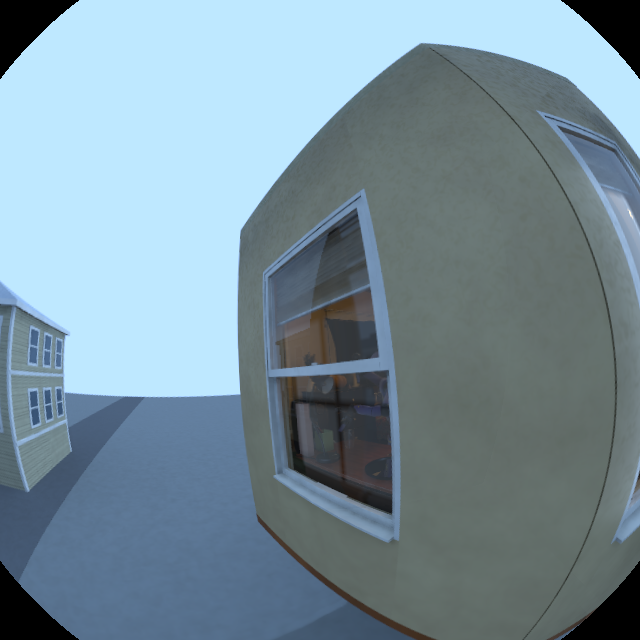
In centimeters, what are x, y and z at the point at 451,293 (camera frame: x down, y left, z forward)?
(-7.2, -35.6, 58.4)

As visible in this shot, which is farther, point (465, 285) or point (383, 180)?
point (383, 180)

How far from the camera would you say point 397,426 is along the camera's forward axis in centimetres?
68.9

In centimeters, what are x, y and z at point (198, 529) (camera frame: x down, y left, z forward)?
(647.9, 375.7, 477.3)

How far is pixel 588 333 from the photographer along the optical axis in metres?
0.28

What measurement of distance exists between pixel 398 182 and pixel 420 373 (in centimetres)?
64.9

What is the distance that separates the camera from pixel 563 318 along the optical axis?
0.34 metres

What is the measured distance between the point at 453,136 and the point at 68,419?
1202.65 inches

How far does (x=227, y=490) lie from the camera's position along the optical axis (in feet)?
25.69

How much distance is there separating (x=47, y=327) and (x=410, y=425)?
15318 mm

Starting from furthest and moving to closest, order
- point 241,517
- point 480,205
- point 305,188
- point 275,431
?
1. point 241,517
2. point 275,431
3. point 305,188
4. point 480,205

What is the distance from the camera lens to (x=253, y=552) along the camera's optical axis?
410.7 centimetres

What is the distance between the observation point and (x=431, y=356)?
0.62 m

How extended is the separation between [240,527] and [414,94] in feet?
30.22

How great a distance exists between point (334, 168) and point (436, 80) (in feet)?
2.19

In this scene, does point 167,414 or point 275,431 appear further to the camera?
point 167,414

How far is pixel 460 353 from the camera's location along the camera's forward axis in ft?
1.81

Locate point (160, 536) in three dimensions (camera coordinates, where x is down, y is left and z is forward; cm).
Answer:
(636.5, 468.9, 388.5)

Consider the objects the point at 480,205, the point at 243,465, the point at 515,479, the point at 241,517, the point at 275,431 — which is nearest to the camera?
the point at 515,479

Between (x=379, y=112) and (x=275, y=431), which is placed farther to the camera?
(x=275, y=431)

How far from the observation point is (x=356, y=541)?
0.74 metres

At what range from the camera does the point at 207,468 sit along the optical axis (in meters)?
10.01

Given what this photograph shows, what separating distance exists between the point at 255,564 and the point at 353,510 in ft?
20.21
